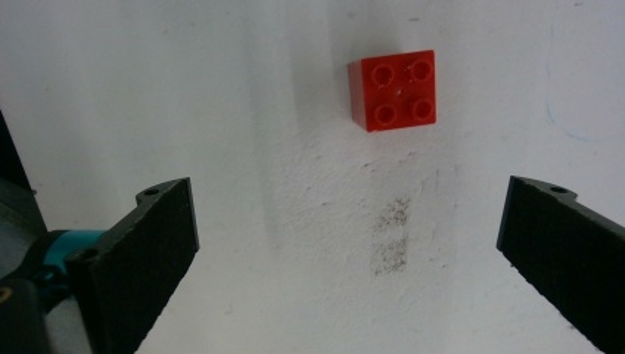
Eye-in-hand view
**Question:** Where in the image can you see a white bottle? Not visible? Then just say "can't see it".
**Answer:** can't see it

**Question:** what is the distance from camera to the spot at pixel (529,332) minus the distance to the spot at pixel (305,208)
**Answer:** ~1.5 inches

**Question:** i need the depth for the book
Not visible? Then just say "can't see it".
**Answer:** can't see it

